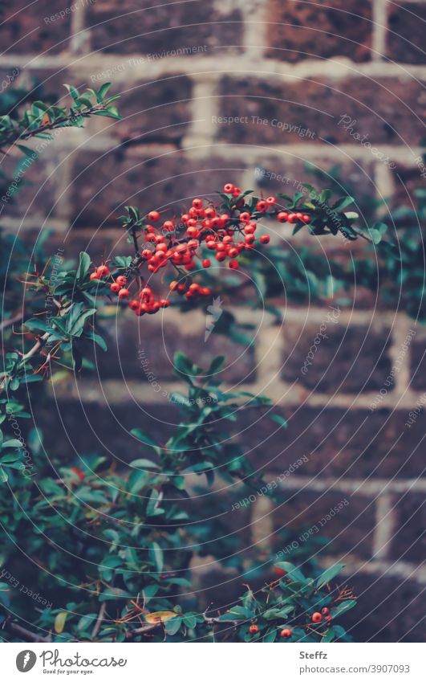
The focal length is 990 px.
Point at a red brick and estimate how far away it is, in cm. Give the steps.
Location: (140, 181)
Edge pixels: (70, 191), (241, 169)
Span in the image = sqrt((241 - 70)**2 + (191 - 169)**2) = 172 px
Actual span ~ 20.0 cm
Distance from the camera = focal length * actual span / span in the image = 990 * 20.0 / 172 = 115.1 cm
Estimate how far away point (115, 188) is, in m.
1.144
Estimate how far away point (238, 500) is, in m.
1.139
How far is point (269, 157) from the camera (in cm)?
114.0
